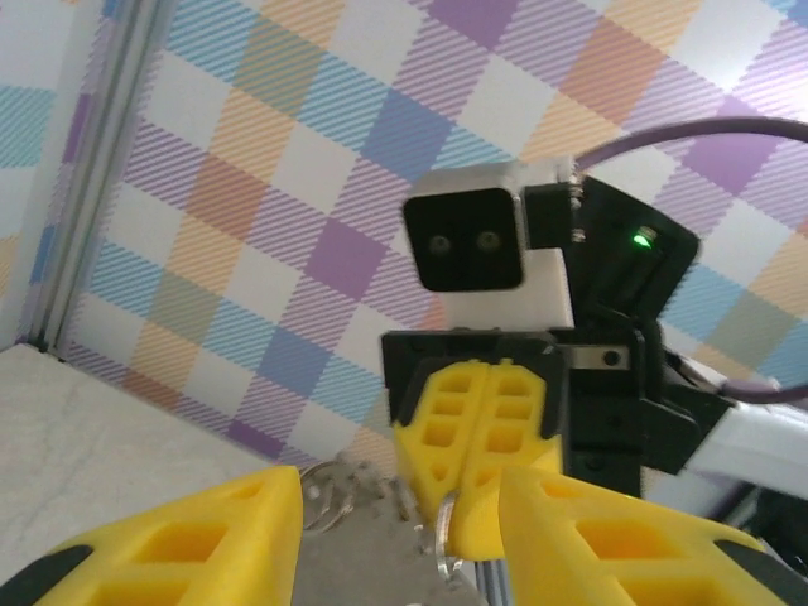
Q: Straight-line distance, gripper fingertips to the metal tag?
[A] 4.1 cm
[B] 7.7 cm
A: A
